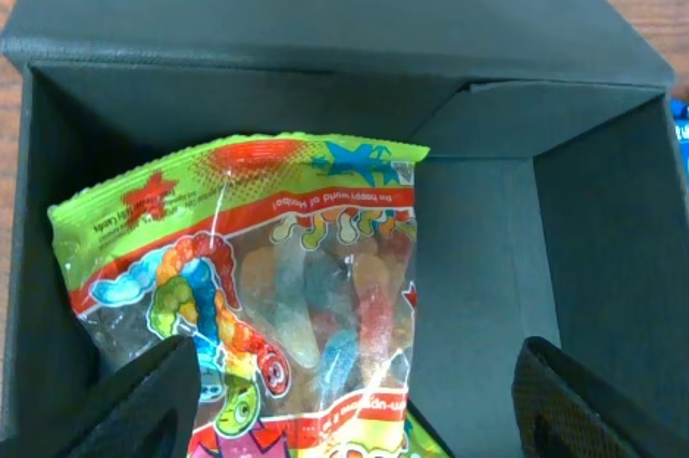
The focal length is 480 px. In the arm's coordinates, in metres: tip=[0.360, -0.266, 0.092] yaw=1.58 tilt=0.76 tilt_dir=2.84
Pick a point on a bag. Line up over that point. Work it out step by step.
Bag: pixel (278, 275)
Going straight down, the gripper lands at: (291, 345)
Offset right in the picture ≈ -0.006 m
Offset up in the picture ≈ 0.023 m
Picture right, in the arm's axes = (cos(yaw), sin(yaw)) = (cos(1.58), sin(1.58)) = (-0.009, 1.000)
Picture up, in the arm's axes = (-sin(yaw), cos(yaw)) = (-1.000, -0.009)
Move = offset right × picture right + offset up × picture up = -0.006 × (-0.009, 1.000) + 0.023 × (-1.000, -0.009) = (-0.023, -0.006) m
Goal = tip + move = (0.360, -0.266) + (-0.023, -0.006) = (0.337, -0.272) m
Distance to move = √((-0.023)² + (-0.006)²) = 0.024 m
Lined up to begin with (within 0.02 m)? 0.024 ≥ 0.02, so no
